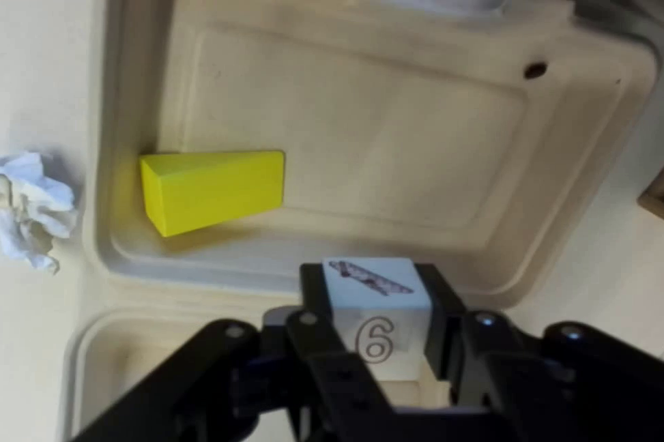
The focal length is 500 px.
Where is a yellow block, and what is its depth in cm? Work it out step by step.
Pixel: (206, 188)
Opposite edges: (144, 196), (282, 191)
Span in the image = √((282 - 144)² + (196 - 191)²) = 138 px
True span ≈ 6.4 cm
Depth = focal length × true span / span in the image = 500 × 6.4 / 138 = 23.2 cm
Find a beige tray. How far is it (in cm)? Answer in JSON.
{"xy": [452, 152], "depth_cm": 25.0}
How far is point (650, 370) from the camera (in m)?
0.107
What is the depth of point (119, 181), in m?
0.211
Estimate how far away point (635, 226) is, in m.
0.303
